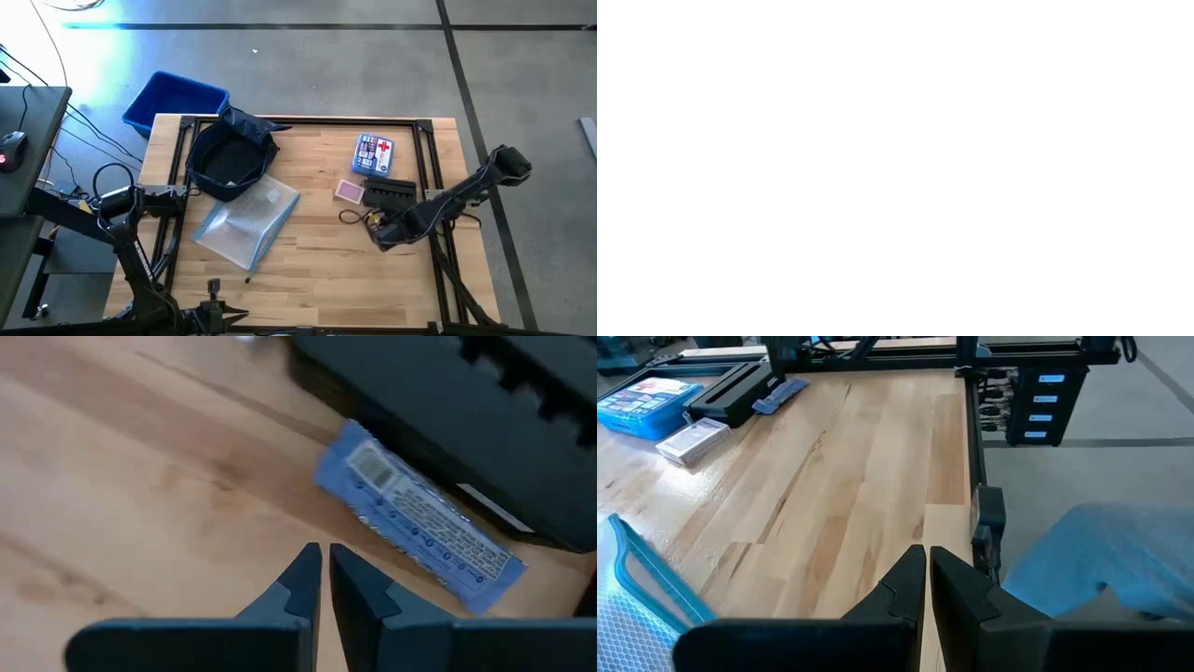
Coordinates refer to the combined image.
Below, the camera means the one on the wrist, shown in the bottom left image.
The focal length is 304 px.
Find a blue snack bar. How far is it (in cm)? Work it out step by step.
Location: (420, 518)
Opposite edges: (330, 447), (504, 592)
Size in the image = √((504 − 330)² + (592 − 447)²) = 226 px
Real size ≈ 12.4 cm
Depth = focal length × real size / size in the image = 304 × 12.4 / 226 = 16.7 cm
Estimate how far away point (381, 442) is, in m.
0.159
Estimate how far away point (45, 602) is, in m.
0.168
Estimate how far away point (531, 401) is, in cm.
12.8
